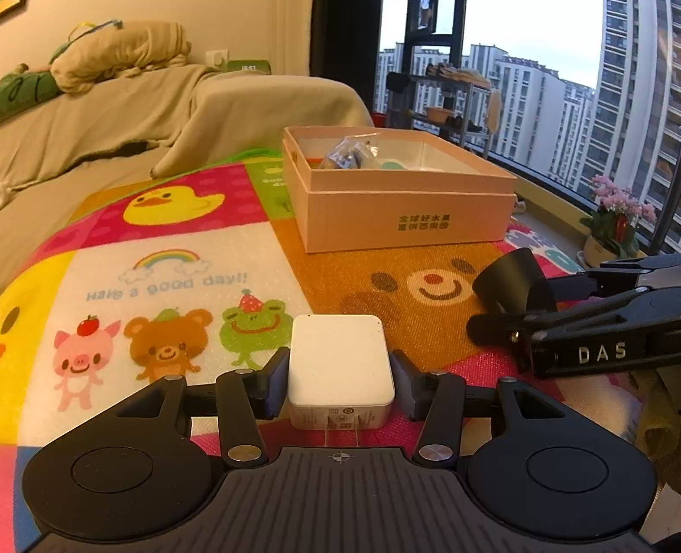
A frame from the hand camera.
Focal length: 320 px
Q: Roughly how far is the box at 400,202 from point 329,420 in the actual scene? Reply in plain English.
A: The straight-line distance between the box at 400,202 and point 329,420 is 7.1 inches.
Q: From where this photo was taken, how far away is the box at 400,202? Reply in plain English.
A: The camera is separated from the box at 400,202 by 9.7 inches.
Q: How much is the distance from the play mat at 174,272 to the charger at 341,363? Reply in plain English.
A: Measured point to point, the play mat at 174,272 and the charger at 341,363 are 6.5 inches apart.
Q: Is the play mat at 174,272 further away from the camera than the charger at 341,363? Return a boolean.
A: true
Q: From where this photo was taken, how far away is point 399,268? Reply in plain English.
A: The distance from the camera to point 399,268 is 9.7 inches.
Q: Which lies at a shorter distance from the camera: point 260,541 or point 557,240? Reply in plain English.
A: Between point 260,541 and point 557,240, the one closer to the camera is point 260,541.
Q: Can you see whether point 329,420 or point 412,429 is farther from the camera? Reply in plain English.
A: Of the pair point 329,420 and point 412,429, the one farther out is point 412,429.
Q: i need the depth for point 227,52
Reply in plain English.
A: From where the picture was taken, point 227,52 is about 35.7 inches away.
